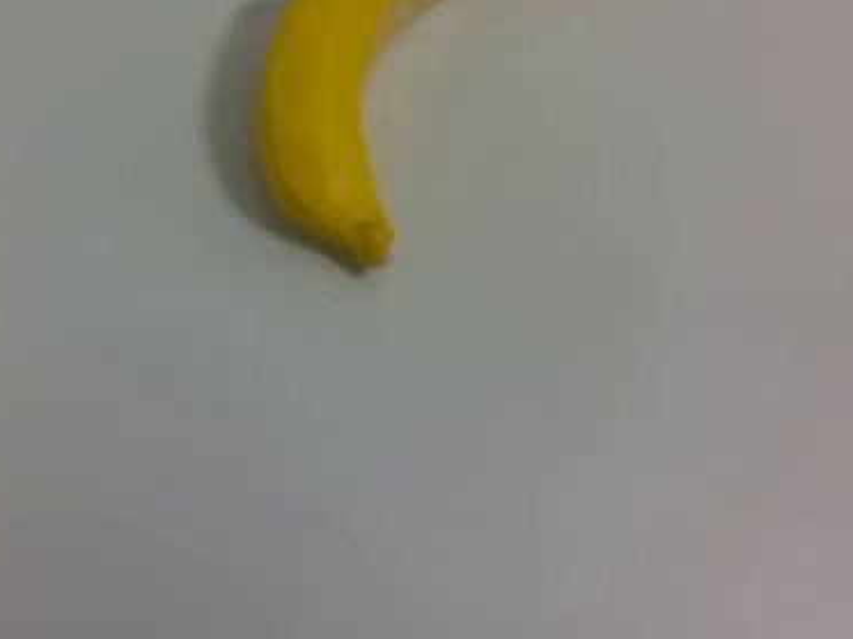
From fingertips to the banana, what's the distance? 31.4 centimetres.
